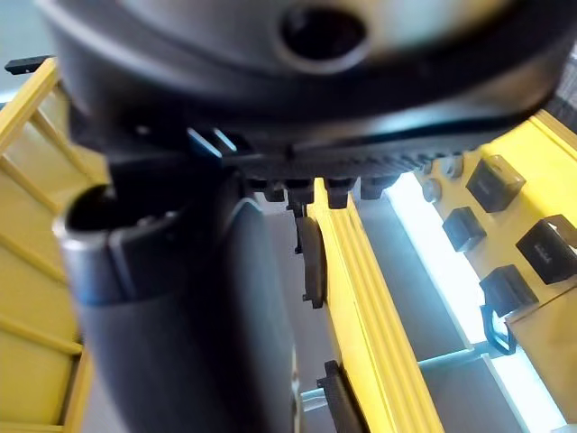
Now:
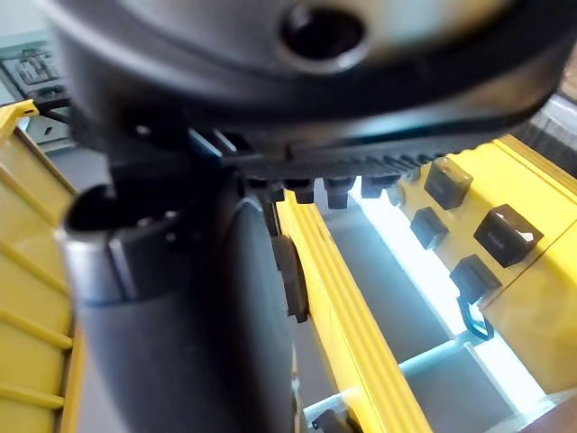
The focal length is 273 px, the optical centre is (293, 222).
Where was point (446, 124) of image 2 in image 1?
on the gripper
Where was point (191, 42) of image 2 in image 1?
moved
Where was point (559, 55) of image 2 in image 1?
on the gripper
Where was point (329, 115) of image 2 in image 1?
on the gripper
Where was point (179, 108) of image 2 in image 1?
on the gripper
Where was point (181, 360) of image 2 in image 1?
on the gripper
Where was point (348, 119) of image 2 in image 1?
on the gripper
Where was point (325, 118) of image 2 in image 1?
on the gripper
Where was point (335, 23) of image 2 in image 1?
on the gripper
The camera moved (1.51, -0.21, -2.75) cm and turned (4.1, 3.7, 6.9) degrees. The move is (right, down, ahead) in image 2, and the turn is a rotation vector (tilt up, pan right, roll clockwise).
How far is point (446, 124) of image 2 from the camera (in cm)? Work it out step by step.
Match in image 1: it moves with the camera, so can't triangulate
Estimated depth ≈ 5.2 cm
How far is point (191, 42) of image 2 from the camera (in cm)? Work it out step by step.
Match in image 1: it moved, so can't triangulate
Estimated depth ≈ 4.4 cm
